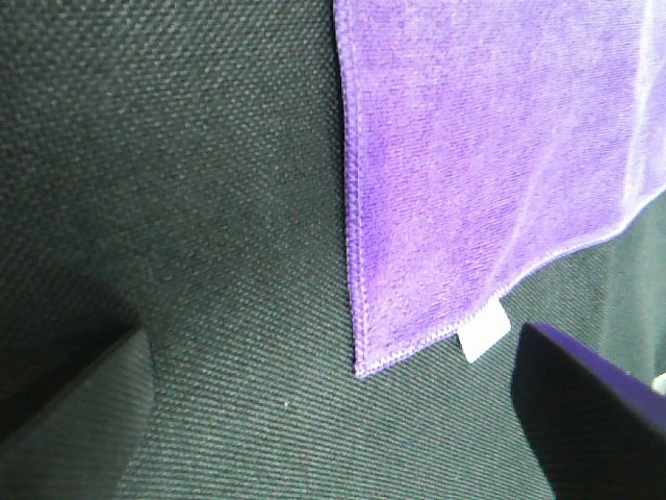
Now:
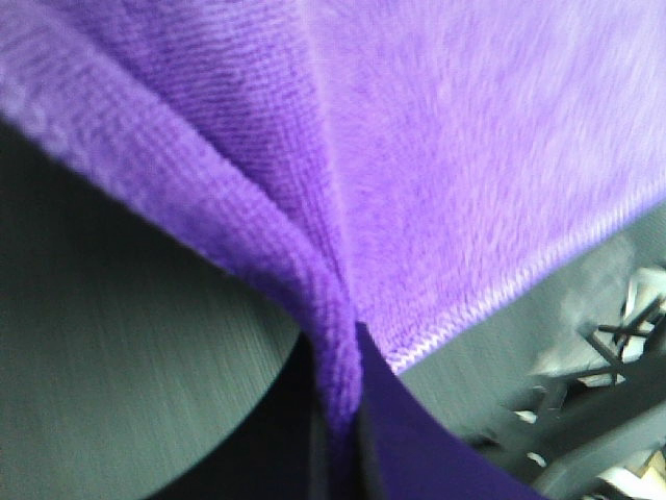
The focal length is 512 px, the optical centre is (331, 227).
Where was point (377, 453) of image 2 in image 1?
on the gripper
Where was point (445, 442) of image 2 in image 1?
on the gripper
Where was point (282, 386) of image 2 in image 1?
on the gripper
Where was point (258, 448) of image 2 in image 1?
on the gripper
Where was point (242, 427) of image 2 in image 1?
on the gripper
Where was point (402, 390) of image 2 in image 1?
on the gripper
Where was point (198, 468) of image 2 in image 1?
on the gripper
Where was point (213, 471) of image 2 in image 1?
on the gripper
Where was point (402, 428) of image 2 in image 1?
on the gripper
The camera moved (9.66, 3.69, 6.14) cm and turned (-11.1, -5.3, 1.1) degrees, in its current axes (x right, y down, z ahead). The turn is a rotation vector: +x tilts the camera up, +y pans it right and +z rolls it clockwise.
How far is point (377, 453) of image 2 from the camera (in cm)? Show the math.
Match in image 1: it moves with the camera, so can't triangulate
Depth by eye ≈ 6.9 cm
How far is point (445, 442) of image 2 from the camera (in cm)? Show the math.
Match in image 1: it moves with the camera, so can't triangulate
Depth by eye ≈ 7.2 cm
